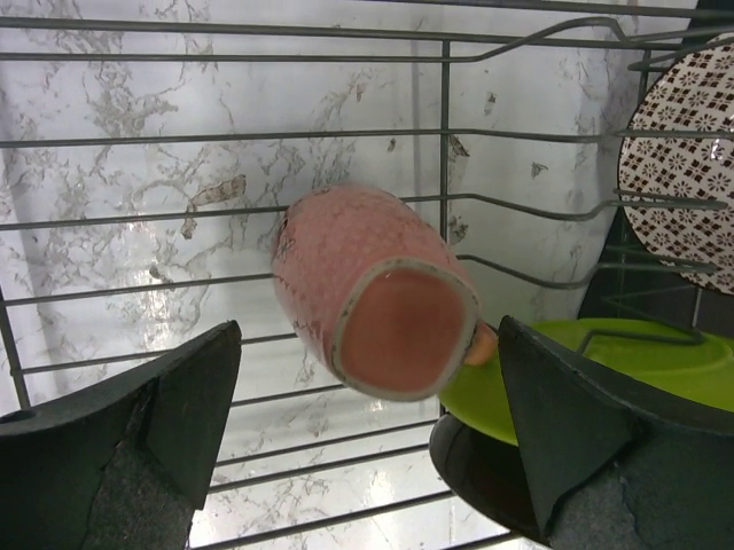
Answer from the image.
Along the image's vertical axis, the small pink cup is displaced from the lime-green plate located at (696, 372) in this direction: up.
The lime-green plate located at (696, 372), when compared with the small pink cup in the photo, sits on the right.
